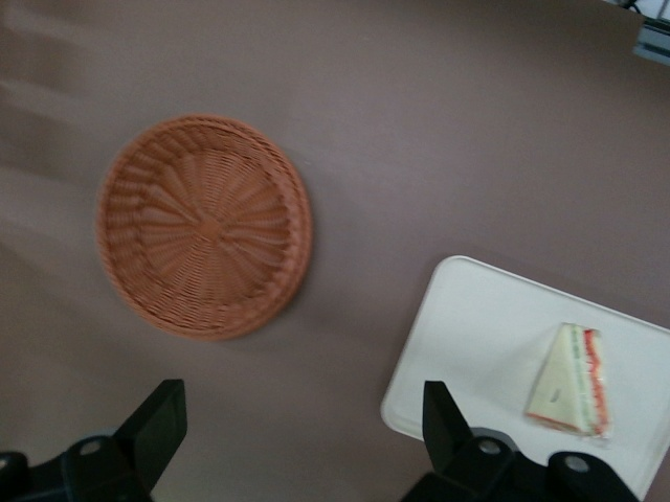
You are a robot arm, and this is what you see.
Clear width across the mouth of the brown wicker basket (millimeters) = 274 mm
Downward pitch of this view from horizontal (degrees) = 84 deg
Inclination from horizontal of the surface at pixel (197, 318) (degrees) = 50 deg
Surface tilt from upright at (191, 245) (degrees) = 89 deg
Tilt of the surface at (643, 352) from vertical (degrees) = 89 deg
